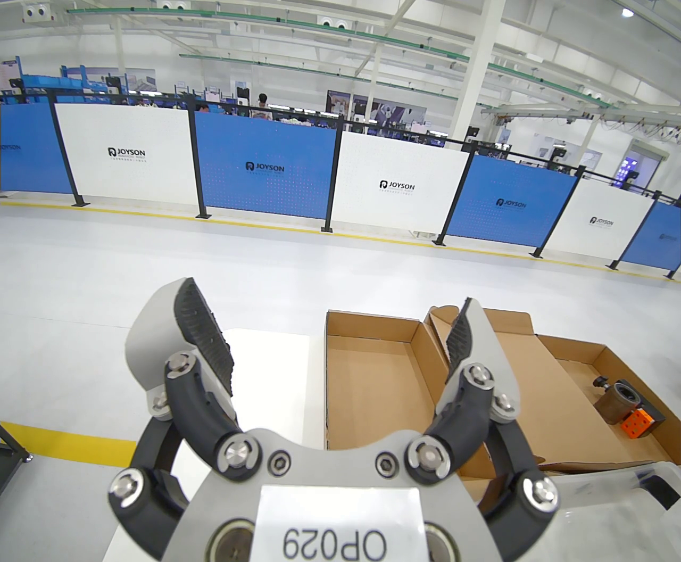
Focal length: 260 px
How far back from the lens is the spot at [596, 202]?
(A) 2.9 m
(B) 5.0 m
A
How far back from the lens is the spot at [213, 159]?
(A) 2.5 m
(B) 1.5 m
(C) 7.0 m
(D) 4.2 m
A
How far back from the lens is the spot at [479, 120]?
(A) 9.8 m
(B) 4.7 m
B
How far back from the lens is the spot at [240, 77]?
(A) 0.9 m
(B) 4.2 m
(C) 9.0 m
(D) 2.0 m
B
